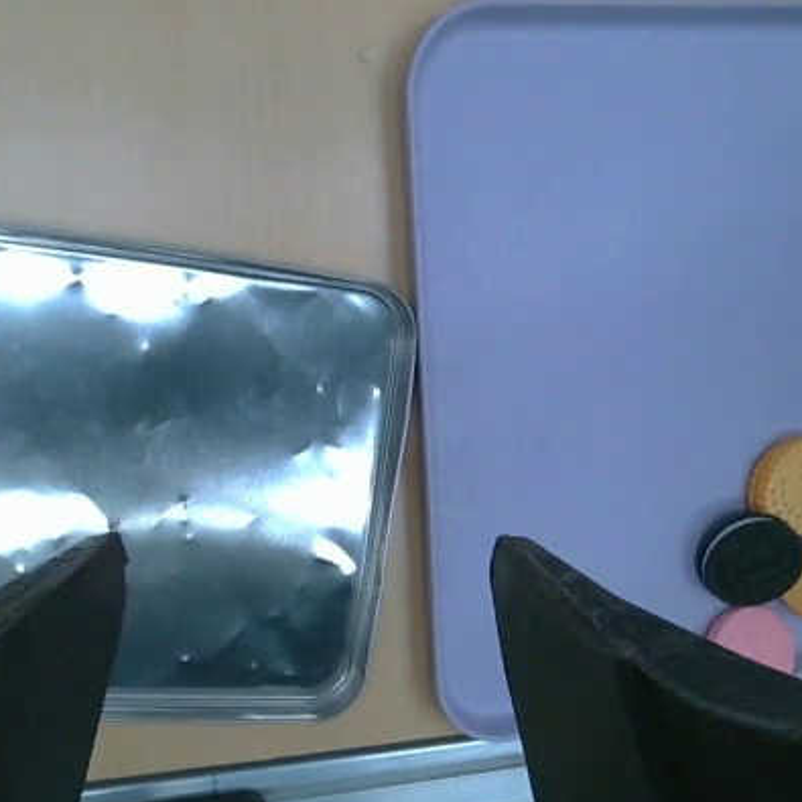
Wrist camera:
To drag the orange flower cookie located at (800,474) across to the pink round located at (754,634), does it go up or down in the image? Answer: down
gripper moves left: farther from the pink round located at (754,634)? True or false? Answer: true
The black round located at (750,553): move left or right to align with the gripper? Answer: left
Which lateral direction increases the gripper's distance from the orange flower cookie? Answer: left
